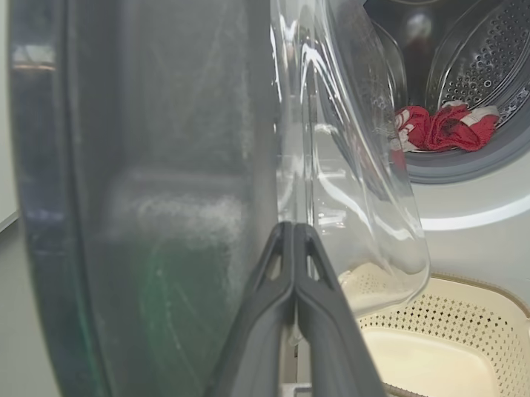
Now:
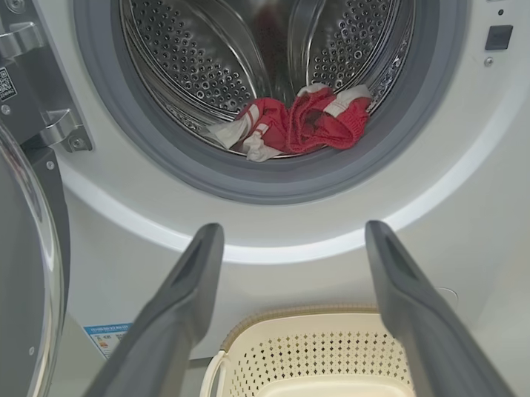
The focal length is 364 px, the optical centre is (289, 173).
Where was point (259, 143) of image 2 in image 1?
[405, 138]
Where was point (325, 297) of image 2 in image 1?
[432, 265]
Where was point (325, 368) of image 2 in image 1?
[419, 327]
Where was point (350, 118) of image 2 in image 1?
[480, 129]
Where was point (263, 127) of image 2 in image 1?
[410, 126]
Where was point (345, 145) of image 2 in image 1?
[472, 148]
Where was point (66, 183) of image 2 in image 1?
[281, 139]
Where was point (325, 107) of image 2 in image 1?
[462, 118]
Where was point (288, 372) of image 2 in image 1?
[387, 323]
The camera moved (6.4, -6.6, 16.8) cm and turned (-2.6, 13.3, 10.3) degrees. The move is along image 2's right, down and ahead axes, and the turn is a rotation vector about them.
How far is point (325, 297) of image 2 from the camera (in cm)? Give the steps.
Same point in image 1: (432, 265)
Lens distortion: small
Without the rotation = (432, 265) rotated by (2.6, -13.3, -10.3) degrees = (352, 225)
Parallax in y = 225 - 297 = -72 px
Pixels from centre = 225 - 173 = 52 px
Depth = (focal length * move down - pixels from centre * move ahead) / parallax = (364 * (-6.6) - 52 * 16.8) / (-72) = (-2402.4 - 873.6) / (-72) = -3276 / (-72) = 45.5 cm
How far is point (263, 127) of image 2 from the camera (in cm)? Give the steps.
Same point in image 1: (410, 126)
Lens distortion: small
Without the rotation = (410, 126) rotated by (2.6, -13.3, -10.3) degrees = (311, 99)
Parallax in x = 311 - 263 = 48 px
Pixels from centre = 311 - 289 = 22 px
Depth = (focal length * move right - pixels from centre * move ahead) / parallax = (364 * 6.4 - 22 * 16.8) / 48 = (2329.6 - 369.6) / 48 = 1960 / 48 = 40.8 cm
